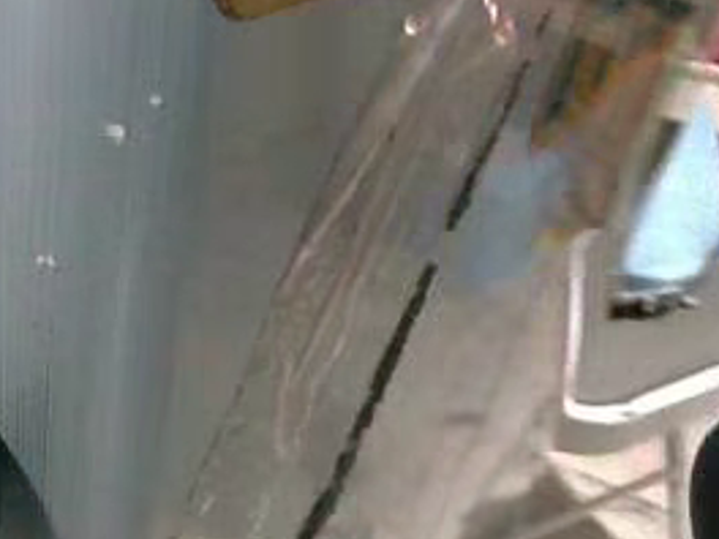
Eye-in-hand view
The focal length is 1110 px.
Need to know if the surface at (181,200) is further from the camera than the surface at (701,262).
A. No B. Yes
A
distance from the surface at (66,235) to the surface at (181,200)?
0.010 m
the surface at (66,235) or the surface at (668,357) nearer to camera
A. the surface at (668,357) B. the surface at (66,235)
B
What's the range from the camera to the surface at (159,341)?
A. 0.206 m B. 0.095 m
B
The surface at (183,420) and the surface at (137,148): which is further from the camera?
A. the surface at (137,148) B. the surface at (183,420)
B
